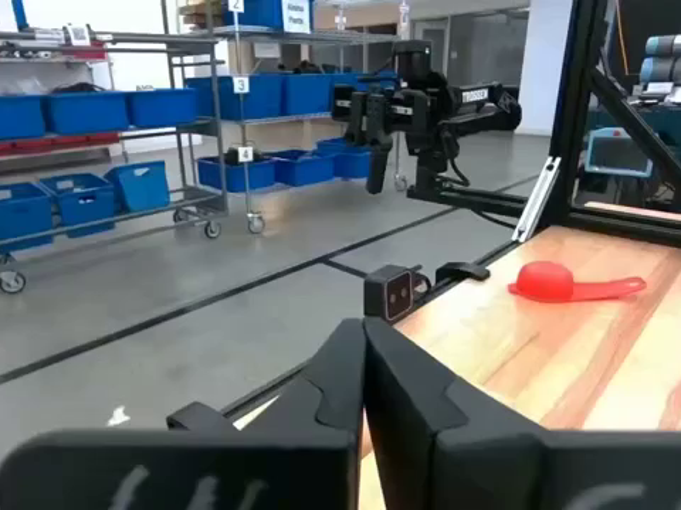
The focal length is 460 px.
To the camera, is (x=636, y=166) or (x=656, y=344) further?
(x=636, y=166)

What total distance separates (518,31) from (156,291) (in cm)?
455.9

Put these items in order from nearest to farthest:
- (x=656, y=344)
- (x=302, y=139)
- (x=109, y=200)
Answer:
(x=656, y=344), (x=109, y=200), (x=302, y=139)

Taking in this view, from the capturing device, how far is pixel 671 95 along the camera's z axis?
241.7 cm

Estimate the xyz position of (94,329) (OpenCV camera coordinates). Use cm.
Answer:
(-109.4, 33.0, 196.3)

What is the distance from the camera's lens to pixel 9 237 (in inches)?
93.92

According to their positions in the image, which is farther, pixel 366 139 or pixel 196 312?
pixel 196 312

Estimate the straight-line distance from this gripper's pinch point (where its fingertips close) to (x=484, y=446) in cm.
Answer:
6.4

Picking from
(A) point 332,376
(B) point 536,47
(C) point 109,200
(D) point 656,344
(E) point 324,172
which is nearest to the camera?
(A) point 332,376

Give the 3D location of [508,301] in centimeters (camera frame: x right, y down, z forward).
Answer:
(18.3, 5.1, 51.3)

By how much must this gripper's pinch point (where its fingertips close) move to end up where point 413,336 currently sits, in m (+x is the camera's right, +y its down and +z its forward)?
(0.065, 0.058, 0.332)

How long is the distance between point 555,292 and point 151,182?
8.938 ft

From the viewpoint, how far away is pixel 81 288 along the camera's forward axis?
2355 mm

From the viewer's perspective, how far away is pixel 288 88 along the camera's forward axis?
2.833 m

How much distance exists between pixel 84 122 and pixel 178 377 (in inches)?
59.73

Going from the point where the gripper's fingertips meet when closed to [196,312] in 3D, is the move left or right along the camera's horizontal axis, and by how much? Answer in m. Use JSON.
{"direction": "left", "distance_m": 0.685}

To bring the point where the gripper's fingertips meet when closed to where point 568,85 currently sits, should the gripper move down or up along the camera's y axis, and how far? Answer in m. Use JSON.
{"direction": "up", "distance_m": 0.260}

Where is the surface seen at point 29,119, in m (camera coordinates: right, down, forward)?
(-1.533, -0.667, 2.155)

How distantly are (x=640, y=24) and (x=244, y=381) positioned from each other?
3265 mm

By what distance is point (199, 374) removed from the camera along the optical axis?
1687 mm

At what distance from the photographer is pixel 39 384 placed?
1.620m

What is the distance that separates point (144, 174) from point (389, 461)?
2.974 meters

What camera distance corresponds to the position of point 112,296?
7.431 feet

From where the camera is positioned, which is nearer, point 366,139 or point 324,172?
point 366,139

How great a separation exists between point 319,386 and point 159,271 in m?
2.672

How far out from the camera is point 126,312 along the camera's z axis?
2109 mm

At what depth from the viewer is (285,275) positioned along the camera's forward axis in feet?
8.307
